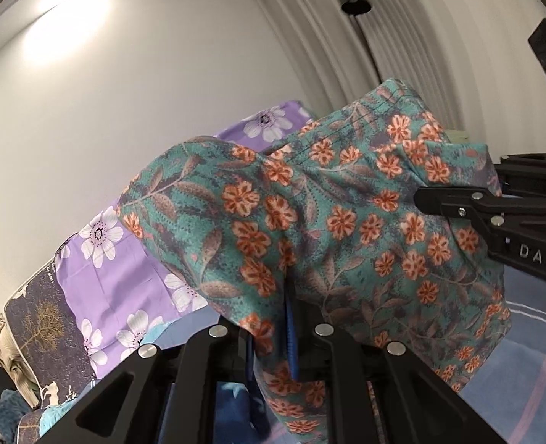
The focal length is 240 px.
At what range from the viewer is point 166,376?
0.188 feet

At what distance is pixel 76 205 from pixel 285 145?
1.136m

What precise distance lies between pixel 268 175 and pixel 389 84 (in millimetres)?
107

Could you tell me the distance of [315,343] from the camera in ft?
0.237

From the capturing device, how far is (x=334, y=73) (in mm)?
1130

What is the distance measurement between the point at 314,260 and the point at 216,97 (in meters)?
1.199

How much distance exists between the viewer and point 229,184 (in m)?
0.104

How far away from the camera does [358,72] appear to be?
3.292 feet

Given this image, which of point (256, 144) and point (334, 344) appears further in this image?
point (256, 144)

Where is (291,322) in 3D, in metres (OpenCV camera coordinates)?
(0.007, 0.037, 0.082)

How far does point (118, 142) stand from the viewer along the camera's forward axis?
2.872ft

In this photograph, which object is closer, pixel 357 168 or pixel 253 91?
pixel 357 168

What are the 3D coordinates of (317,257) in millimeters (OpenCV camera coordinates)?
(22, 18, 116)

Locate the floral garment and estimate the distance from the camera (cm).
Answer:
(332, 214), 12.1 cm

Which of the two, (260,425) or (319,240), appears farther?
(260,425)

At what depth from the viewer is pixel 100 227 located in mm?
818

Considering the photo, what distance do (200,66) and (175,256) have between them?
1287 millimetres

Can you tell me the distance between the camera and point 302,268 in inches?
4.46
